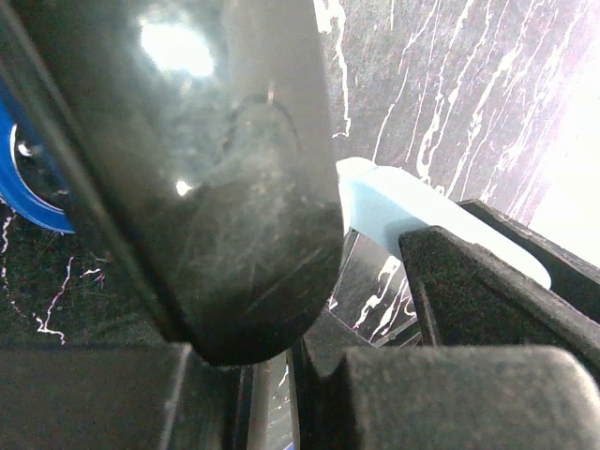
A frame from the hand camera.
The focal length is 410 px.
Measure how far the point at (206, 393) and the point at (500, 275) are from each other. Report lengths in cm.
7.6 cm
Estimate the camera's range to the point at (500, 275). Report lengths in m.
0.095 m
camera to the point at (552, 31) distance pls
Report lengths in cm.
25.4 cm
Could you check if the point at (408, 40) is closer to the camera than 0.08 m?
no
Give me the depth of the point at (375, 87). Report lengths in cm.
14.8 cm
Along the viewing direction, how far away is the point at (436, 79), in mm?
178 mm
